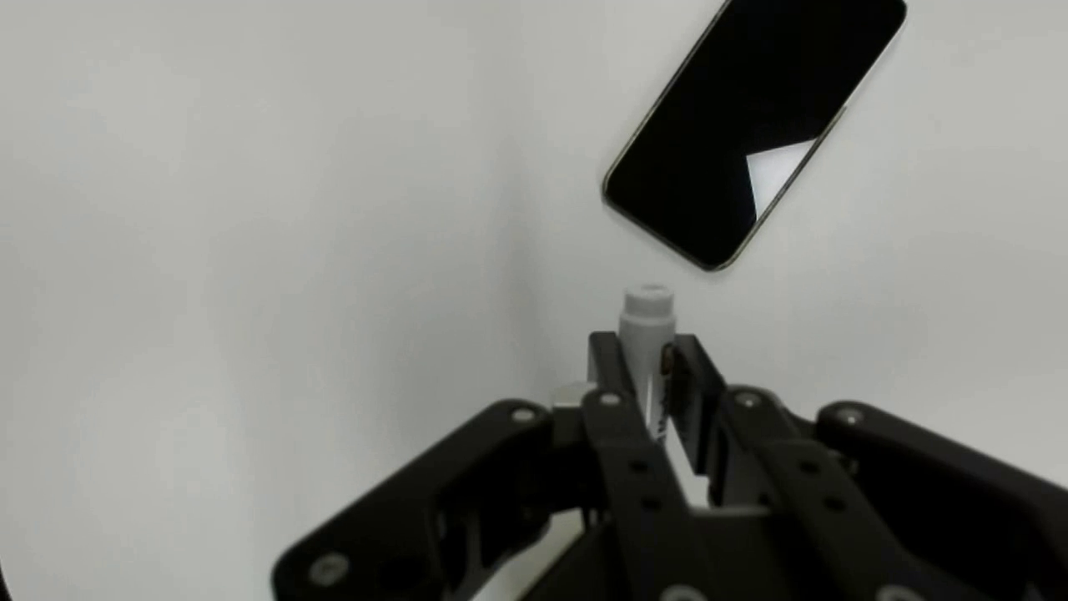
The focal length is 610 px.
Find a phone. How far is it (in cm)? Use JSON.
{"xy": [743, 115], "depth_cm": 29.2}
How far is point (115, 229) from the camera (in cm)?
36.0
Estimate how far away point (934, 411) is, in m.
0.283
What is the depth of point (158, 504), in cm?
35.9
